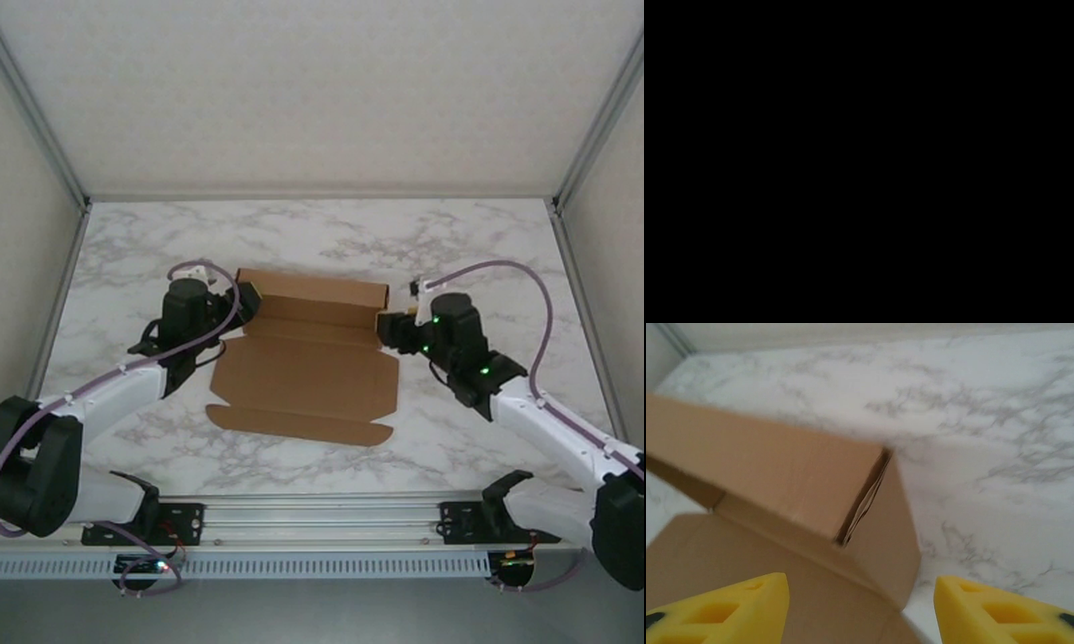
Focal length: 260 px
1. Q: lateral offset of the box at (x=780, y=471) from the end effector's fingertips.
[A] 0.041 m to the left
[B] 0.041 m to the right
A
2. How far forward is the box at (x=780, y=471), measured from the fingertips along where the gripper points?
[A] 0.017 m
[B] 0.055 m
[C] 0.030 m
B
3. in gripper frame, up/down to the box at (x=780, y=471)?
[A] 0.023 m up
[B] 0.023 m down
A
